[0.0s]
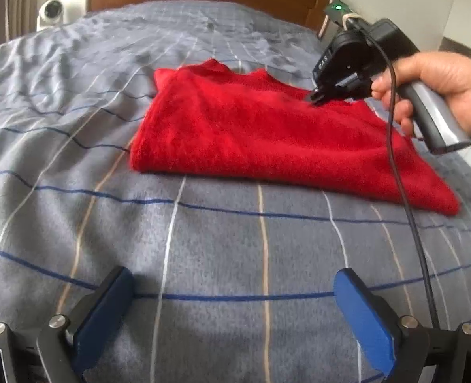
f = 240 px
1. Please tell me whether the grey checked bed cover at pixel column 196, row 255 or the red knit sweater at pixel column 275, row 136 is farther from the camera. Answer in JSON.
{"estimate": "red knit sweater"}
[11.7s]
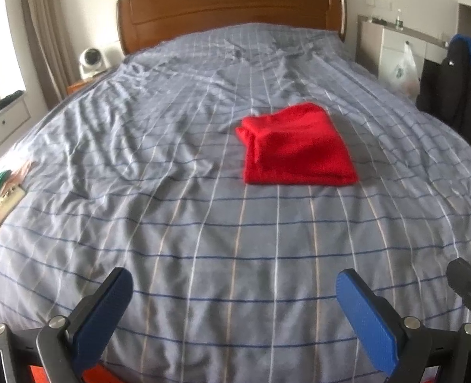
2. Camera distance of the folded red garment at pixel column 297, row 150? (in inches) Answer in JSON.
{"estimate_in": 14.2}
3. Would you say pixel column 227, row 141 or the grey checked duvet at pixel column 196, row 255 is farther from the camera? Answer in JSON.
{"estimate": "pixel column 227, row 141"}
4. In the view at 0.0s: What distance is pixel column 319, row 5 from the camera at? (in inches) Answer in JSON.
{"estimate_in": 51.5}
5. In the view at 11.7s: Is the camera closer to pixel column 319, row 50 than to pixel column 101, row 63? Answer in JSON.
{"estimate": true}
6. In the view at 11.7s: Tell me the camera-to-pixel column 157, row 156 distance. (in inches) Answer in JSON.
{"estimate_in": 17.8}
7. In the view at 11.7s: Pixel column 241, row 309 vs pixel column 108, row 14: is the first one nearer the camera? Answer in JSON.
{"estimate": true}
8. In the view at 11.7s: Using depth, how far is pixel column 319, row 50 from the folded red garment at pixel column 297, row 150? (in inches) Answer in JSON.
{"estimate_in": 46.7}
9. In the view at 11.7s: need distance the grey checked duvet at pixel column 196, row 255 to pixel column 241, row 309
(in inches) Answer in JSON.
{"estimate_in": 3.4}
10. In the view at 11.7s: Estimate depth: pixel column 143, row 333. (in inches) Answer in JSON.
{"estimate_in": 8.8}
